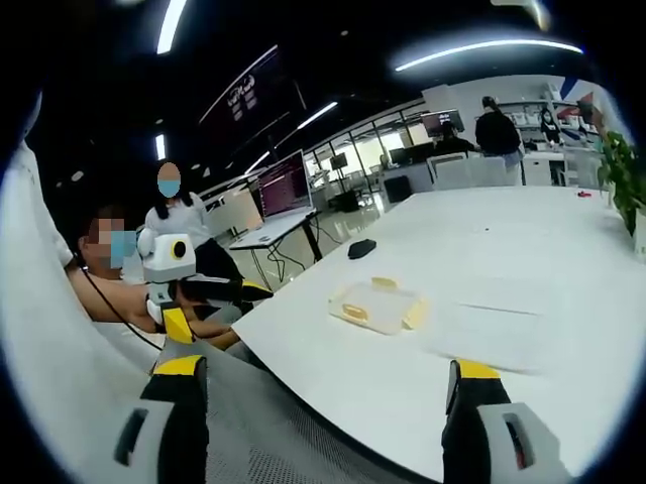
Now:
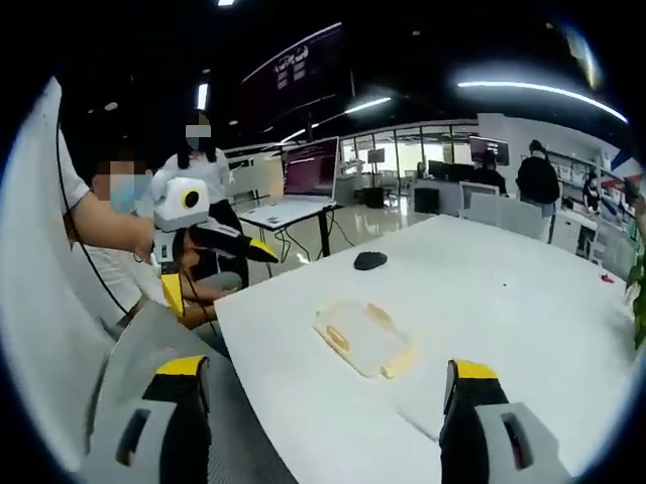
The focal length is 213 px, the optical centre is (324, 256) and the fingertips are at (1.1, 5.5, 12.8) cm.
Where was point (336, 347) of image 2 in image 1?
[355, 320]
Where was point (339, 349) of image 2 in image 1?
[359, 321]
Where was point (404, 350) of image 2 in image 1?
[416, 303]
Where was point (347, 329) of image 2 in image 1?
[360, 304]
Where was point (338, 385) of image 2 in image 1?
[368, 349]
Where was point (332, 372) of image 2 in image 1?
[359, 341]
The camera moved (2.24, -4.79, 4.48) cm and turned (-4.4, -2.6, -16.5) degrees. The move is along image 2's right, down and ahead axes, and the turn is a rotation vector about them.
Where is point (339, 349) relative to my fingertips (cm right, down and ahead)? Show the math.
In image 1: (359, 321)
Lens distortion: too large to triangulate
Estimated depth ≈ 31.9 cm
Right of the camera ≈ 2.5 cm
Down from the camera ≈ 15.0 cm
From the fingertips = (right, down, depth) − fingertips = (2.5, 15.0, 31.9) − (1.1, 5.5, 12.8) = (1.4, 9.5, 19.1) cm
Between the fingers? no
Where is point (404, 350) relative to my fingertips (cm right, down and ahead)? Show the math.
In image 1: (416, 303)
Lens distortion: too large to triangulate
Estimated depth ≈ 30.6 cm
Right of the camera ≈ 13.1 cm
Down from the camera ≈ 15.3 cm
From the fingertips = (right, down, depth) − fingertips = (13.1, 15.3, 30.6) − (1.1, 5.5, 12.8) = (12.0, 9.8, 17.8) cm
Between the fingers? no
